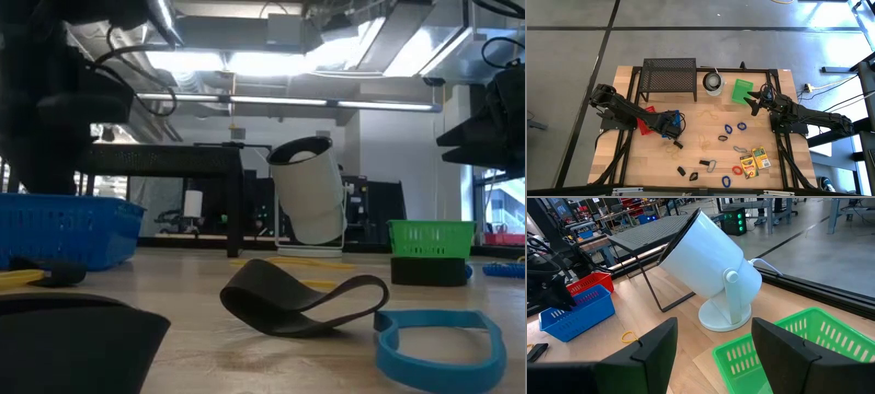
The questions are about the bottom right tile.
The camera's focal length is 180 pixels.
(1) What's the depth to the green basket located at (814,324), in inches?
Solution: About 9.2 in.
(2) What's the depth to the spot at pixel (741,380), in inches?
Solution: About 9.0 in.
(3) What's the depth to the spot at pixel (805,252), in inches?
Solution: About 82.9 in.
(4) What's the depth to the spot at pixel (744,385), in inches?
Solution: About 8.8 in.
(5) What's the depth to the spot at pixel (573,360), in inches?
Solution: About 13.6 in.
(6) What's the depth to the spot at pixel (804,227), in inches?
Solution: About 109.7 in.
